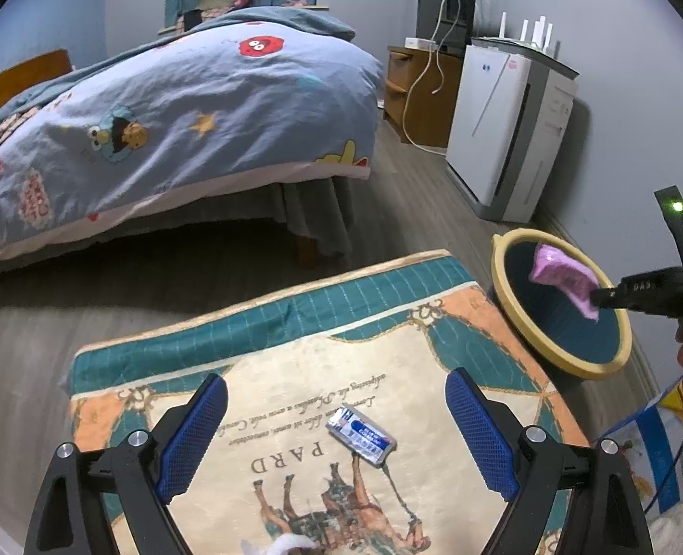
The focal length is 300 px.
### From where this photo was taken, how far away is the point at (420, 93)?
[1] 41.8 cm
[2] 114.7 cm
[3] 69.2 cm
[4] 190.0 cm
[2]

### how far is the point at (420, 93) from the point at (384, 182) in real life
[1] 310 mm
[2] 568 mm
[2]

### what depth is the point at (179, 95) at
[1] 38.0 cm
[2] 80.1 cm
[1]

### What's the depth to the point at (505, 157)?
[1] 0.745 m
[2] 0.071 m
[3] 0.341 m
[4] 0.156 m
[1]

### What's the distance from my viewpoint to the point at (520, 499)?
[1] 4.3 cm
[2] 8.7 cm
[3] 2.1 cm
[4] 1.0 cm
[1]

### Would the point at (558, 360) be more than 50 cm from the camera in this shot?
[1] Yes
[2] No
[2]

